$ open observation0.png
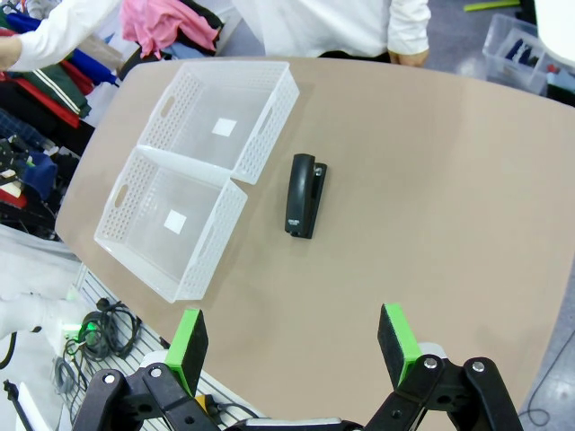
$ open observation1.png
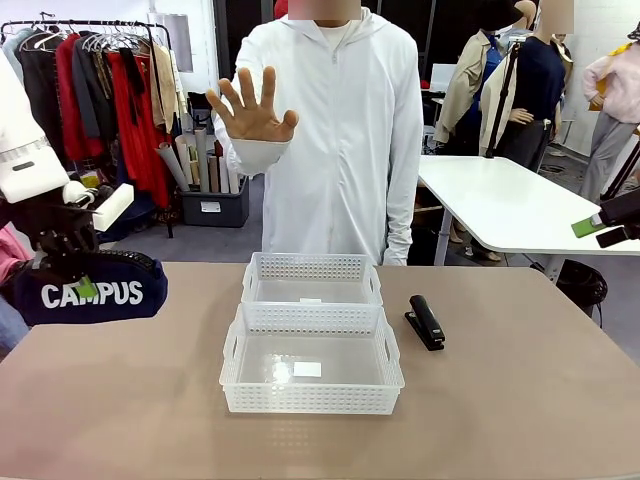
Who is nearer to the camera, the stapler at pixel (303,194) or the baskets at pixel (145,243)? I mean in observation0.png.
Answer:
stapler
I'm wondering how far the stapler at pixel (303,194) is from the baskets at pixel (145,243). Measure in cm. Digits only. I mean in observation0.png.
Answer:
37.0
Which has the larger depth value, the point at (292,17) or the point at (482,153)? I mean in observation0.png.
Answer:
point at (292,17)
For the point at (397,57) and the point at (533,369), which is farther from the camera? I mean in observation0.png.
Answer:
point at (397,57)
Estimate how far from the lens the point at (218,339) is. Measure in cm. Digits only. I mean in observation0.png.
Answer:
49.1
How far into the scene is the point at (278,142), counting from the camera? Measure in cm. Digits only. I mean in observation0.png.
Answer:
55.3
